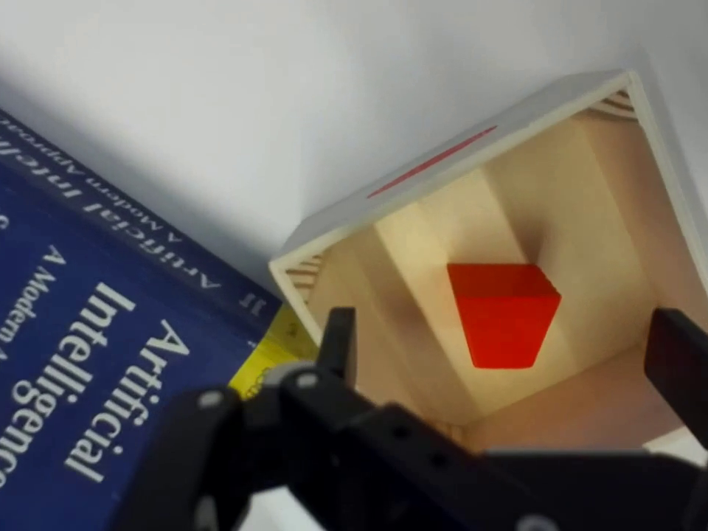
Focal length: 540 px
Can you tell how far the red-orange block at (504, 324) is from the camera?
~21.6 centimetres
Which of the spot at (355, 397) and the spot at (63, 78) is at the front, depth-wise?
The spot at (355, 397)
How far back from the lens is the small open wooden box at (571, 184)?
~22.8 centimetres
From this vantage point, how far off is the spot at (88, 120)?
~23.7 centimetres
